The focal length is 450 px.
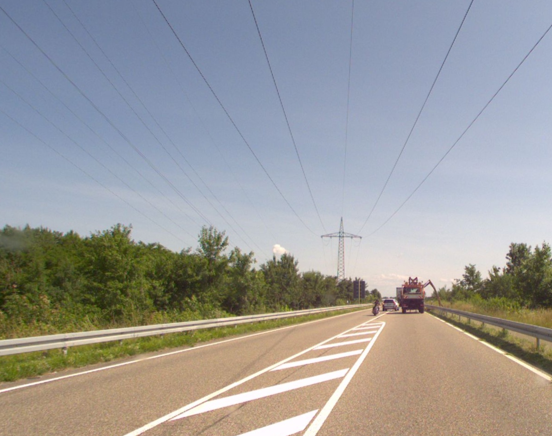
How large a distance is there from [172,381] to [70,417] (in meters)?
2.74

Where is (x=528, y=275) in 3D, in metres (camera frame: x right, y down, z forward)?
(21.16, 4.42, 34.30)

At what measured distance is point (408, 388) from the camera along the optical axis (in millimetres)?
6939

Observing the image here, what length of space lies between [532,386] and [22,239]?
7740cm

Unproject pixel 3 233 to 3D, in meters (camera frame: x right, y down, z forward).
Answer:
(-36.45, 2.93, 73.97)

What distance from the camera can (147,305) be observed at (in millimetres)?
24922

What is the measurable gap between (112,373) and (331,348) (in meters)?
6.10

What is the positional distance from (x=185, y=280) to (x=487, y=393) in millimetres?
24655

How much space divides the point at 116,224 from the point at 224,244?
26.6ft

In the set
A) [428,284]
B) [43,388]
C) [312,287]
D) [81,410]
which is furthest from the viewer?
[312,287]

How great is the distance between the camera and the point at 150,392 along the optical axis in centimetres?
786

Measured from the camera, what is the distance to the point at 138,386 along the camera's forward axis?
8421 mm

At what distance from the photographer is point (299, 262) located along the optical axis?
5751 centimetres

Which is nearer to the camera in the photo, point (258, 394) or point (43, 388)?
point (258, 394)

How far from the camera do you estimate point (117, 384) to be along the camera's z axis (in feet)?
28.9

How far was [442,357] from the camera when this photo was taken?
10.4 meters

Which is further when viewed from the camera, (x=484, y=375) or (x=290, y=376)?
(x=290, y=376)

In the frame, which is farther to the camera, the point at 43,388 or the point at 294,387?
the point at 43,388

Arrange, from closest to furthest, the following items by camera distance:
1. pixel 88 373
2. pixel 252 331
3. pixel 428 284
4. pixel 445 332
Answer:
pixel 88 373 < pixel 445 332 < pixel 252 331 < pixel 428 284

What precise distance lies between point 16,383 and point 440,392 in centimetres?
786

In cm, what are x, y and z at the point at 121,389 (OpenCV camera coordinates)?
(-260, 295, 825)

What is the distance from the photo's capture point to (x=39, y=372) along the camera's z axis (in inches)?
403

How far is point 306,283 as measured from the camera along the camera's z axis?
6716cm
